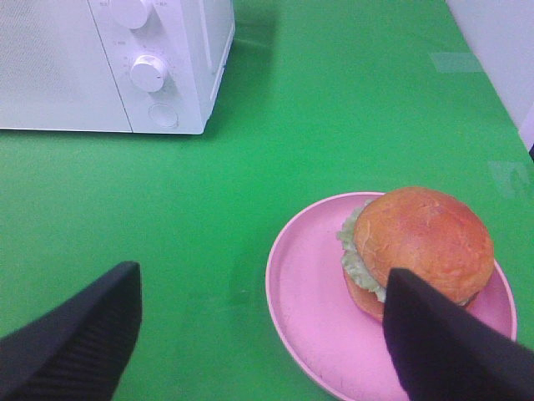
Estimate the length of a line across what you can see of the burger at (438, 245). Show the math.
True span: about 11.2 cm
Endpoints: (342, 262), (490, 237)
Span in pixels = sqrt((490 - 342)^2 + (262 - 237)^2) = 150 px
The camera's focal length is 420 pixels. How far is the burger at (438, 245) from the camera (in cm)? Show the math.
Distance = focal length * true span / span in pixels = 420 * 11.2 / 150 = 31.4 cm
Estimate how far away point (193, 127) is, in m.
0.513
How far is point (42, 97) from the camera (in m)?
0.498
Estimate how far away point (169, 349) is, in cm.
35.6
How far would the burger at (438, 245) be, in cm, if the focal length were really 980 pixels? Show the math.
Distance = focal length * true span / span in pixels = 980 * 11.2 / 150 = 73.2 cm
